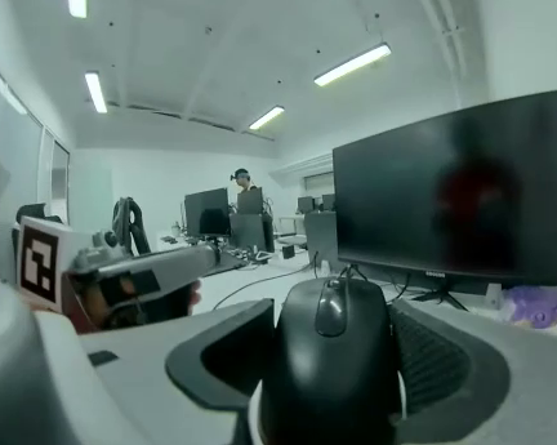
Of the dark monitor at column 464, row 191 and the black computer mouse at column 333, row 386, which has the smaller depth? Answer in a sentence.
When the dark monitor at column 464, row 191 and the black computer mouse at column 333, row 386 are compared by distance to the camera, the closer is the black computer mouse.
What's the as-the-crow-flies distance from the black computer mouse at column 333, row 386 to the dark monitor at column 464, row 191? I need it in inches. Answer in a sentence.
The distance from the black computer mouse at column 333, row 386 to the dark monitor at column 464, row 191 is 17 inches.
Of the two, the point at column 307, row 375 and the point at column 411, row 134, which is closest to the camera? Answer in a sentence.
Between the point at column 307, row 375 and the point at column 411, row 134, the one closer to the camera is the point at column 307, row 375.
